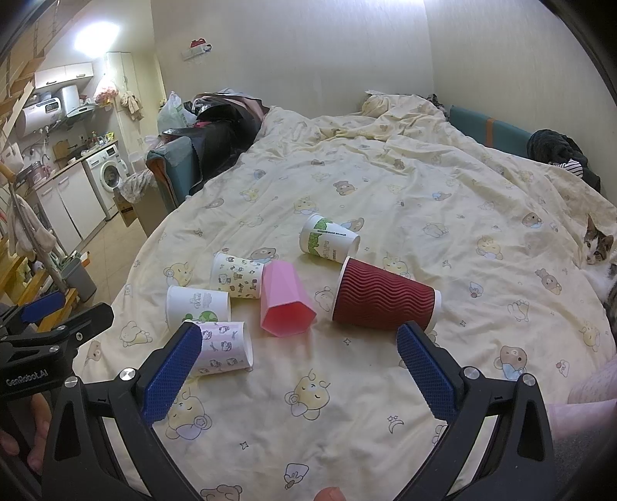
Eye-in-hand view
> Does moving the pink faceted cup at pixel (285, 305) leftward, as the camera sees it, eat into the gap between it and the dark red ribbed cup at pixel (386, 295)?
no
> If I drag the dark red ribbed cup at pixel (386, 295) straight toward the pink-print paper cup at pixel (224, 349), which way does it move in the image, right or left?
left
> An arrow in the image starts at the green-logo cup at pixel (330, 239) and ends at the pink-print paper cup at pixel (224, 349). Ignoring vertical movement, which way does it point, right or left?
left
